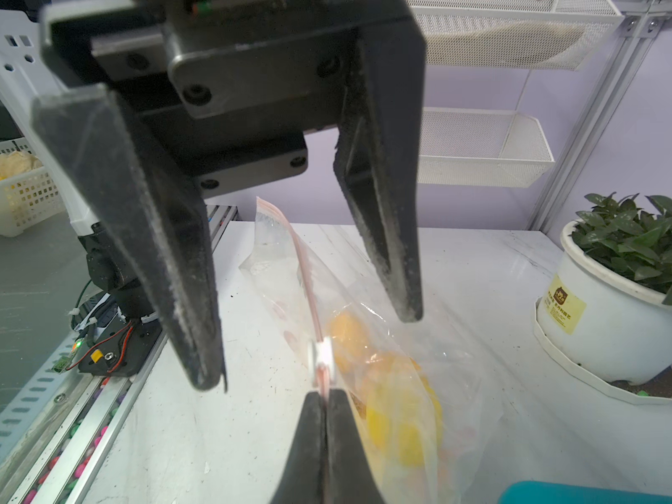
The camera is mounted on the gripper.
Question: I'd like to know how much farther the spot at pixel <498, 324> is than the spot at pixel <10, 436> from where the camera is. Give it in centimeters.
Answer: Along the optical axis, the spot at pixel <498, 324> lies beyond the spot at pixel <10, 436> by 16.4 cm.

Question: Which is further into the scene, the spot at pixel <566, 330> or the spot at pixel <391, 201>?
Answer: For the spot at pixel <566, 330> versus the spot at pixel <391, 201>, the deeper object is the spot at pixel <566, 330>.

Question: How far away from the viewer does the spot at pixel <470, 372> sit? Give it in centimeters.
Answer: Relative to the camera, the spot at pixel <470, 372> sits at a depth of 37.5 cm.

